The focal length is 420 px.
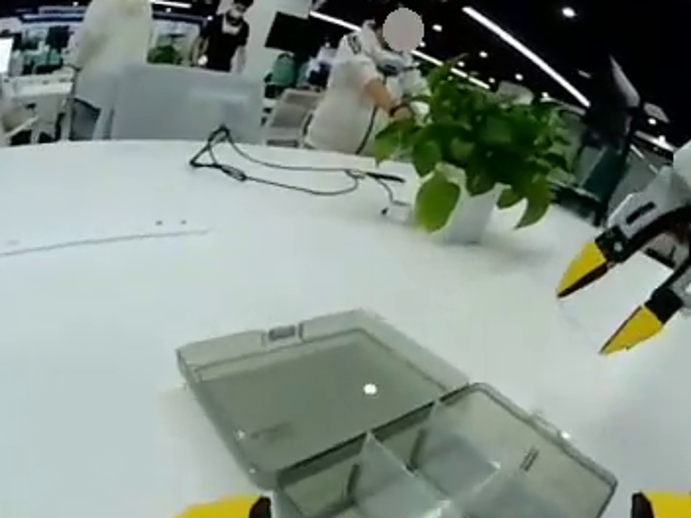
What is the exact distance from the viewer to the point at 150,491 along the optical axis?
0.177 meters

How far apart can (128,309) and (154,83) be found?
0.888 meters

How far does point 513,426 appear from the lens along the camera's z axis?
232 millimetres

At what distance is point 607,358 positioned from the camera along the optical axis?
0.434 m

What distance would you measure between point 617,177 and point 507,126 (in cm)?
149.6

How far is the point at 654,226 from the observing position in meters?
0.233

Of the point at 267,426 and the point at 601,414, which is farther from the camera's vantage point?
the point at 601,414

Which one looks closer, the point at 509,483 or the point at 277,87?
the point at 509,483

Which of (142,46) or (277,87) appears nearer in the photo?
(142,46)

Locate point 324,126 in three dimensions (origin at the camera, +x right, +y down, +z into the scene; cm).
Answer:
(-11.2, -59.2, 180.4)

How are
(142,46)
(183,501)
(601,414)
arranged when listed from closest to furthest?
(183,501) → (601,414) → (142,46)

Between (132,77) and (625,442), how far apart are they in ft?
4.042

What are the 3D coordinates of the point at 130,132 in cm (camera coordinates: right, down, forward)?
(-57.0, -33.6, 93.9)

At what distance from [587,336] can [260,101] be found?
108.7 cm

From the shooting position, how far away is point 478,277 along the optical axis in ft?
1.904

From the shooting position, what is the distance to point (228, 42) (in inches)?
134.74

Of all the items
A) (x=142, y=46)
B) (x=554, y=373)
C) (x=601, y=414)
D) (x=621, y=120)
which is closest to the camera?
(x=601, y=414)

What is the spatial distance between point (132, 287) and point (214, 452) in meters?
0.202

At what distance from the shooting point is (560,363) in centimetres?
39.8

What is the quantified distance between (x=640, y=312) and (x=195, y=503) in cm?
29.8

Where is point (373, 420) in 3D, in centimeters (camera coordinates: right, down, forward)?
(1.4, 9.4, 23.0)

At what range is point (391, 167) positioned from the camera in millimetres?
1268

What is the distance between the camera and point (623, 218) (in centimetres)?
24.9
